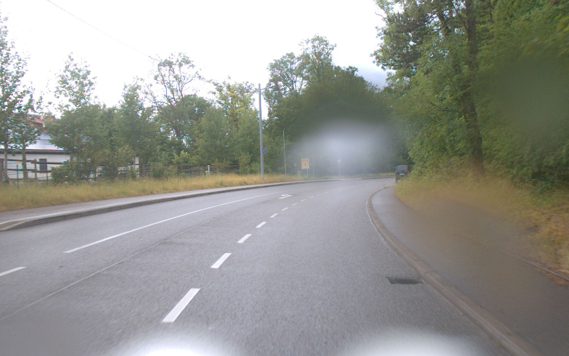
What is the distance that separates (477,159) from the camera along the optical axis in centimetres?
1604

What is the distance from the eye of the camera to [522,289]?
625 centimetres

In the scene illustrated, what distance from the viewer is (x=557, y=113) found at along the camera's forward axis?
34.0 ft

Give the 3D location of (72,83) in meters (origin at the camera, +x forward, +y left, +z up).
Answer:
(34.01, 13.26, 5.65)

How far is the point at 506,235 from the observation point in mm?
9038

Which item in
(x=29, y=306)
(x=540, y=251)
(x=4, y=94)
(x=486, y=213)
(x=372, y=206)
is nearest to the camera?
(x=29, y=306)

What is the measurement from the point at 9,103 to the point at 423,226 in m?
22.0

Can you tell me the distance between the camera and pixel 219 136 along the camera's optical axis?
56.3 metres

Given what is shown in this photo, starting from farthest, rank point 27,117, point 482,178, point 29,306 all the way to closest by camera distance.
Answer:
1. point 27,117
2. point 482,178
3. point 29,306

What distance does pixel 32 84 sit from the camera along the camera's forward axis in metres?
28.7

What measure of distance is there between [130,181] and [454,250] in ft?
88.8

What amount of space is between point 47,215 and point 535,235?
42.3ft

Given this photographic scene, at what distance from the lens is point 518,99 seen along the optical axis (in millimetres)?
10236

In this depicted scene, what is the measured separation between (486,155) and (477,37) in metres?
3.33

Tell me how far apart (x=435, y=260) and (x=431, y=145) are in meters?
12.1

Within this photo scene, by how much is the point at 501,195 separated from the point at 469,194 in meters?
1.14

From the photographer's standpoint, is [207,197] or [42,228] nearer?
[42,228]

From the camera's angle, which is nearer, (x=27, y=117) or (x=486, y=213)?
(x=486, y=213)

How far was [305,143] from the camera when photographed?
76949mm

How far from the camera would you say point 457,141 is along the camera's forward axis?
63.2 feet

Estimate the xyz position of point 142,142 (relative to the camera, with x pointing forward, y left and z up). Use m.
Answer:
(42.22, 10.98, 2.62)

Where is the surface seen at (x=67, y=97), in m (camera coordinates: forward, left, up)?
(33.86, 13.50, 4.79)

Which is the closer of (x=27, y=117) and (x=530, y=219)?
(x=530, y=219)
